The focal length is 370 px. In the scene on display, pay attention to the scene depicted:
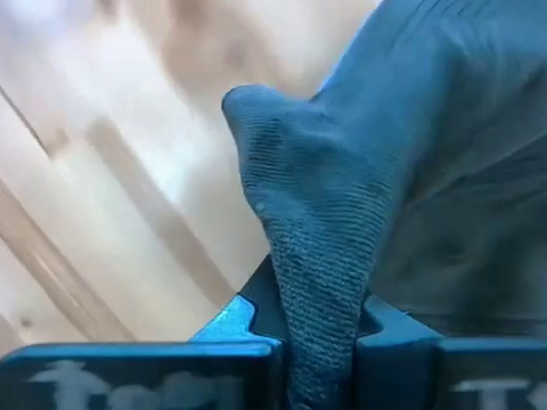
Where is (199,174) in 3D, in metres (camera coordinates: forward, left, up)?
(0.226, 0.045, 0.018)

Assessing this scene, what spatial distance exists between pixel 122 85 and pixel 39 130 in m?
0.057

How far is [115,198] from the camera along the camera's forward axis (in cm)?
22.5

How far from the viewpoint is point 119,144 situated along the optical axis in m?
0.222

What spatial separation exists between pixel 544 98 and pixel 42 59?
0.290 metres

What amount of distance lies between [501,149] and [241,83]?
157 mm

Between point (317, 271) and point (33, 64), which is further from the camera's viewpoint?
point (33, 64)

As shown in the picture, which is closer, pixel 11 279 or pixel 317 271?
pixel 317 271

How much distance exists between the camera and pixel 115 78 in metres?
0.218

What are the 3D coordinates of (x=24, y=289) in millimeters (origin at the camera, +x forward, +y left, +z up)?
(228, 157, -54)

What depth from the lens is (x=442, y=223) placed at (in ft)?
0.748

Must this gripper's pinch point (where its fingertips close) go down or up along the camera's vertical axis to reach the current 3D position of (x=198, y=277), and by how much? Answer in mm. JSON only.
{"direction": "down", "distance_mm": 26}

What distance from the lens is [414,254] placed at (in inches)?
9.12

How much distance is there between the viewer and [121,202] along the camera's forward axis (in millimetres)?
225

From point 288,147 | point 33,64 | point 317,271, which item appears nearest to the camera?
point 317,271

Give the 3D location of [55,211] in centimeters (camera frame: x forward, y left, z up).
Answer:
(22.4, 13.5, -0.4)

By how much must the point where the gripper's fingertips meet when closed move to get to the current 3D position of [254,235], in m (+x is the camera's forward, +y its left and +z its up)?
(0.121, 0.020, 0.000)

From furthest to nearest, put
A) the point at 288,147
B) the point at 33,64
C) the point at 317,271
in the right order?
1. the point at 33,64
2. the point at 288,147
3. the point at 317,271

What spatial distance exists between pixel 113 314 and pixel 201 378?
0.741 ft

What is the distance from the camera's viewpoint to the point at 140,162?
224 millimetres

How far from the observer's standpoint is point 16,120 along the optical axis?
0.218 metres

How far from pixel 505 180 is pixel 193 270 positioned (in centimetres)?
19.9

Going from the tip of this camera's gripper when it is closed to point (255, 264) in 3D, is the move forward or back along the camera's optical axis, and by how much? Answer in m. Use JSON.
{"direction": "forward", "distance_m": 0.122}

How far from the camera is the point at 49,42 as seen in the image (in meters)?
0.214

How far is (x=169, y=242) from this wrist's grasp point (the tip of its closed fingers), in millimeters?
140

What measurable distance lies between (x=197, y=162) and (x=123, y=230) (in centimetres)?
6.3

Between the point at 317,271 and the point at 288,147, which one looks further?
the point at 288,147
